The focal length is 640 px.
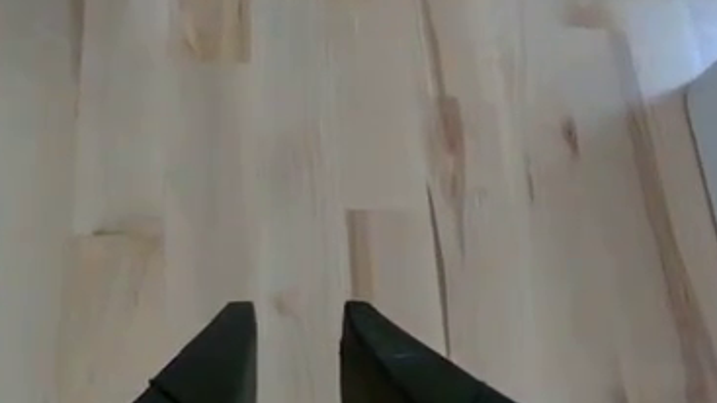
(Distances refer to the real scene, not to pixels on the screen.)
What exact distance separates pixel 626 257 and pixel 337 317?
0.512ft

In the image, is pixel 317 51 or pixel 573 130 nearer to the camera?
pixel 317 51

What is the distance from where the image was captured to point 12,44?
299mm

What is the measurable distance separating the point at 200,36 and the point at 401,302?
17.0cm

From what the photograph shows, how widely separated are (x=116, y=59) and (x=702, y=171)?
0.32 m

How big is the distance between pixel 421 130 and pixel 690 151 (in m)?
0.15

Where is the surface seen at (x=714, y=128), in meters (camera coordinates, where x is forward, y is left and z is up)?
(0.372, -0.185, 0.038)

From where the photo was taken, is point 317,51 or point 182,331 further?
point 317,51

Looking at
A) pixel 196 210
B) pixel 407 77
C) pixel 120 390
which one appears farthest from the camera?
pixel 407 77

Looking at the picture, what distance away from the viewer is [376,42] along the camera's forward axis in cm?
35.5

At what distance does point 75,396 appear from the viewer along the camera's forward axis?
0.25 metres

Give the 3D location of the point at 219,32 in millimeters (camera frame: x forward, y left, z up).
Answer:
(333, 73, 89)

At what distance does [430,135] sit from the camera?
0.34 m

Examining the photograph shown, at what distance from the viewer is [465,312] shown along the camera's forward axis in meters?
0.32

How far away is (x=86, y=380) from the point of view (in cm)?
25.8

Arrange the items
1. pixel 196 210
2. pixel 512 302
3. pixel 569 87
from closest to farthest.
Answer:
pixel 196 210 < pixel 512 302 < pixel 569 87

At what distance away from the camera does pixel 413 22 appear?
0.37 m

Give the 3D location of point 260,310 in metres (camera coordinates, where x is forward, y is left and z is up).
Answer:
(0.289, 0.045, -0.050)

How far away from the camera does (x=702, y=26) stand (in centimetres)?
41.8

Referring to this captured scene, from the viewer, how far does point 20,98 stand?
0.29 meters

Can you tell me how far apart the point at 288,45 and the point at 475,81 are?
0.10 metres

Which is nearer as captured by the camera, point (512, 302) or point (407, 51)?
point (512, 302)

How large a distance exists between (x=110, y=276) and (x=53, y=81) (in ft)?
0.34
